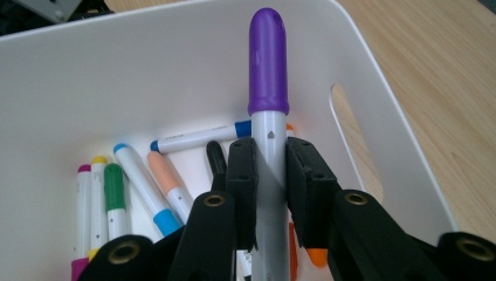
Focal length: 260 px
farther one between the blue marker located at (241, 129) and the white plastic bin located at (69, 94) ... blue marker
